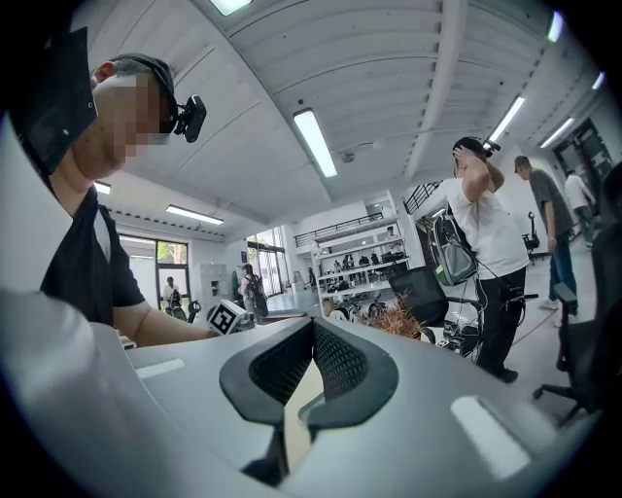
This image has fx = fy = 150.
Operator: depth of the point at (401, 317)
Use centimeters. Answer in JSON.
Robot: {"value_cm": 32}
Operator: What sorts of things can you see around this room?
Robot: I can see several people, office chairs, a shelving unit full of items, ceiling lights, windows and a dark gripper in front.
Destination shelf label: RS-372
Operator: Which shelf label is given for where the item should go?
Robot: The item should go to the shelf labelled RS-372.
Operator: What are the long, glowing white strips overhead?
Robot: Ceiling lights
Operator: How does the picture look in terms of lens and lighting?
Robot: It is a brightly lit, strongly curved fisheye view with dark corners, and one face is pixelated.
